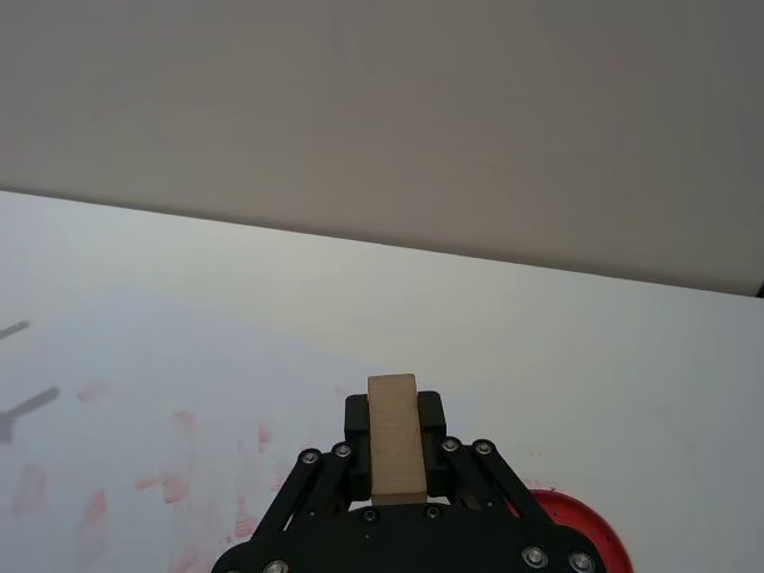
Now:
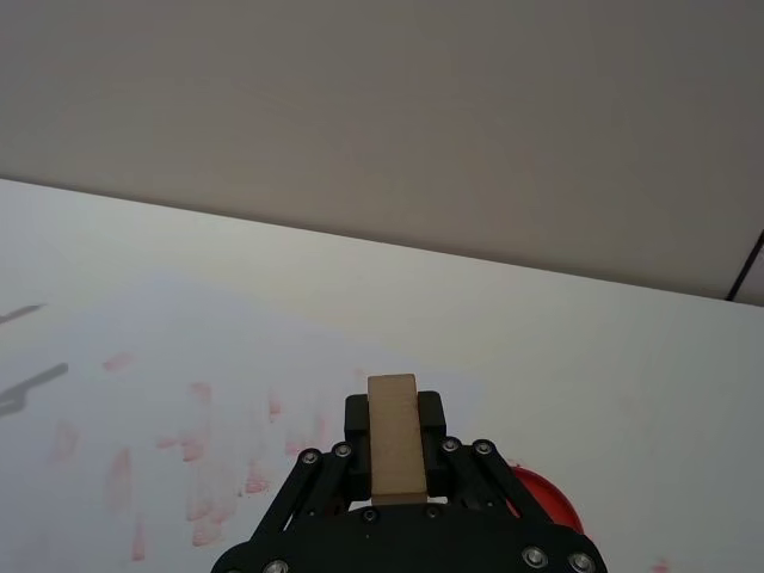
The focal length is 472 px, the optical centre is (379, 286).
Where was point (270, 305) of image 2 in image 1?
[259, 317]
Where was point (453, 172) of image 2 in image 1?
[453, 166]
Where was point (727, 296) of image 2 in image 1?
[757, 293]
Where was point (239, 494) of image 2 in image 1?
[227, 539]
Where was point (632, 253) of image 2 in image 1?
[651, 248]
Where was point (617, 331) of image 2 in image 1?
[641, 336]
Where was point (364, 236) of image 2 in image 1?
[360, 238]
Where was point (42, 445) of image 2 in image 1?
[5, 490]
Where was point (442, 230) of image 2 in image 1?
[443, 229]
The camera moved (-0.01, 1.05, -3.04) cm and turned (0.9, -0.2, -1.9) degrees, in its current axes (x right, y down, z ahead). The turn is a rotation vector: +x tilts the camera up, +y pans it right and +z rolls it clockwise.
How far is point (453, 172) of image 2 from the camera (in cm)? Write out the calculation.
Same point in image 1: (453, 166)
Lens distortion: small
With the camera's turn undone = (453, 166) rotated by (-0.9, 0.2, 1.9) degrees = (458, 176)
Shift in x = 458 - 453 = 5 px, too small to triangulate
Depth ≈ 38.6 cm
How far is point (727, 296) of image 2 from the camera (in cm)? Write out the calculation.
Same point in image 1: (757, 293)
Lens distortion: small
With the camera's turn undone = (757, 293) rotated by (-0.9, 0.2, 1.9) degrees = (759, 313)
Shift in x = 759 - 727 = 32 px
Pixels from centre = 759 - 379 = 380 px
Depth = (focal length · move right - pixels from centre · move ahead) / shift = (472 · (-0.01) - 380 · (-3.04)) / 32 = (-4.72 - (-1155.2)) / 32 = 1150.48 / 32 = 36.0 cm
